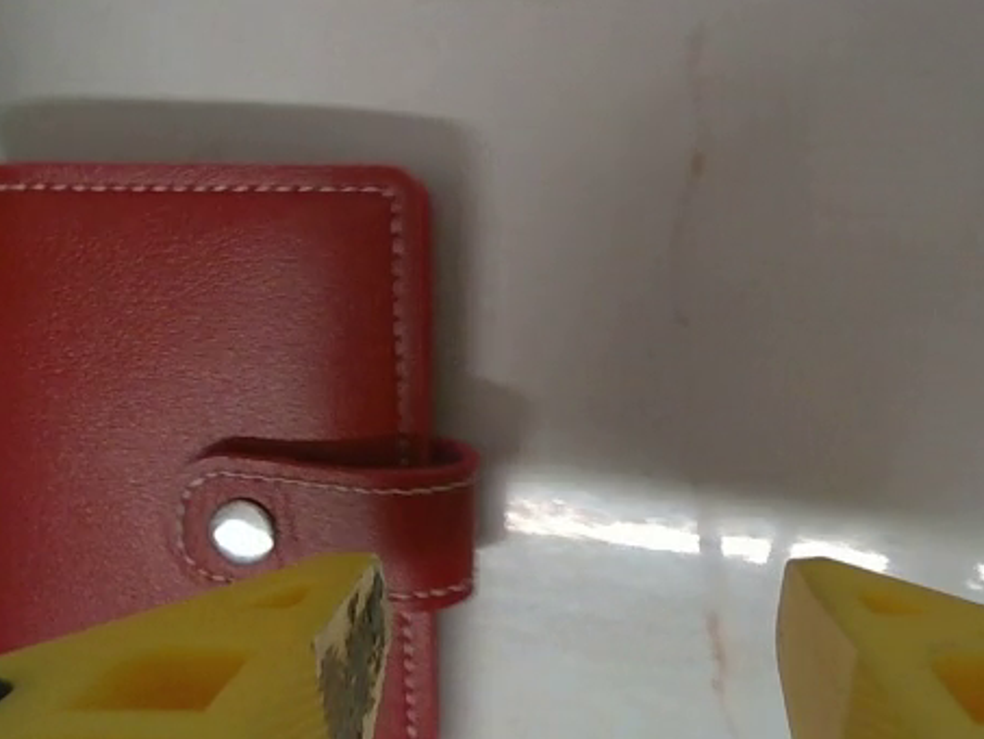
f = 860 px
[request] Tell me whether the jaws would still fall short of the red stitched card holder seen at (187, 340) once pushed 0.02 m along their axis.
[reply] Yes.
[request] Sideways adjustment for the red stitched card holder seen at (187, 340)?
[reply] Left by 2.2 in.
